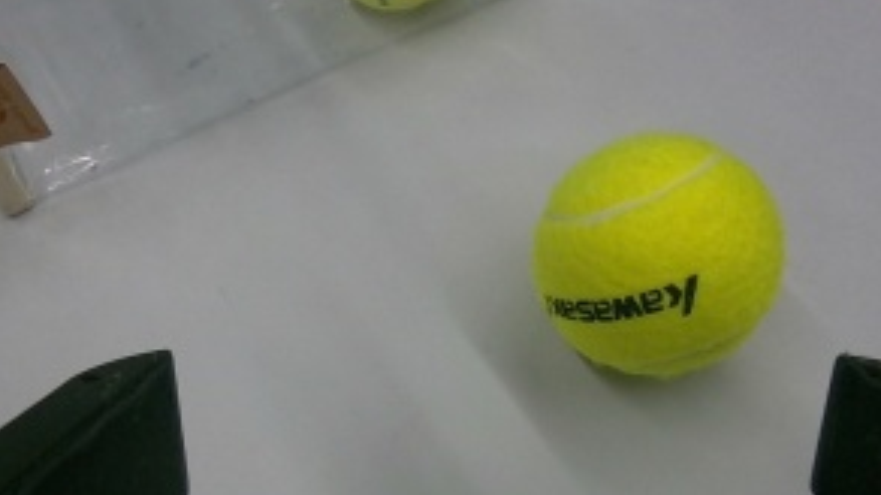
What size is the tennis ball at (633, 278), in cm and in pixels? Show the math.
Physical span: about 6.2 cm
Endpoints: (569, 343), (746, 166)
Span in the image = sqrt((746 - 569)^2 + (343 - 166)^2) = 250 px
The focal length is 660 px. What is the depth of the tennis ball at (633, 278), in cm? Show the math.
Depth = focal length * physical span / span in the image = 660 * 6.2 / 250 = 16.4 cm
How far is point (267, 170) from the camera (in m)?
0.244
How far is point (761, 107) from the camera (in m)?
0.251
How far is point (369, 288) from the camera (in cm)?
21.9
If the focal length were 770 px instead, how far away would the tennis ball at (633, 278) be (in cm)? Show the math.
Depth = focal length * physical span / span in the image = 770 * 6.2 / 250 = 19.1 cm
